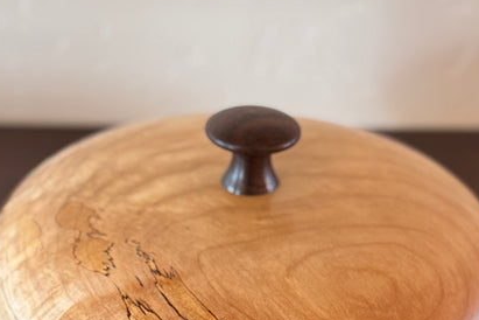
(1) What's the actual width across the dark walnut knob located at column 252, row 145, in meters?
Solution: 0.041 meters
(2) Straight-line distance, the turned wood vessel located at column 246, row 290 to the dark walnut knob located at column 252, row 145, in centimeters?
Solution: 6.9 centimeters
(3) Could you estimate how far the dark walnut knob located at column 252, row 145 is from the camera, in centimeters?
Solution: 58.5 centimeters
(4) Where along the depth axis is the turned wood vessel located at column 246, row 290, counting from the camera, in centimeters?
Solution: 56.0 centimeters
